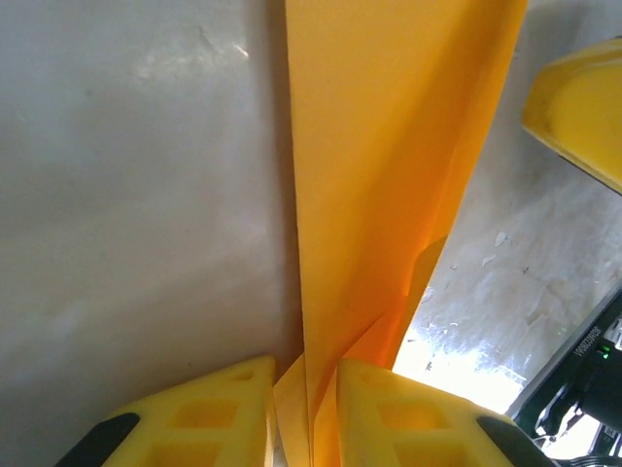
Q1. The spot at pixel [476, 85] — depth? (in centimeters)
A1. 10.8 cm

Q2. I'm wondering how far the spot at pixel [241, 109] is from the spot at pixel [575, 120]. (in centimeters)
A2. 7.2 cm

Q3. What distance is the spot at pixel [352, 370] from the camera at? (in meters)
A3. 0.082 m

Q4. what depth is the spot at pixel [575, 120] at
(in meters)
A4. 0.082 m

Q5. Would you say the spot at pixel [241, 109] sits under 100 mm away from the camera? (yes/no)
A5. yes

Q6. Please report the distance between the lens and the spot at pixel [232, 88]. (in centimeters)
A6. 6.5 cm

